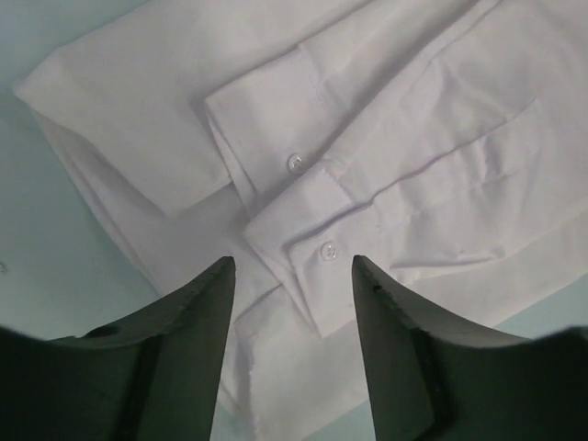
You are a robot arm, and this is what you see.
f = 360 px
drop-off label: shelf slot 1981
Prompt: Along the gripper's axis, how far is the white shirt @ (x=442, y=137) ahead of the jaws in mm?
Response: 91

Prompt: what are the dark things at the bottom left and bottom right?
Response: They're the gripper's two fingers.

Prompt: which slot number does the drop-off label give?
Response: Slot 1981

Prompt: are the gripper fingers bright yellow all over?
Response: No, they're black.

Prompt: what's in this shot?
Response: A rumpled white garment with buttons lies on a pale blue-green surface, with two dark gripper fingers reaching in from the bottom.

Prompt: is the white shirt @ (x=442, y=137) more right than the gripper fingers
Response: Yep.

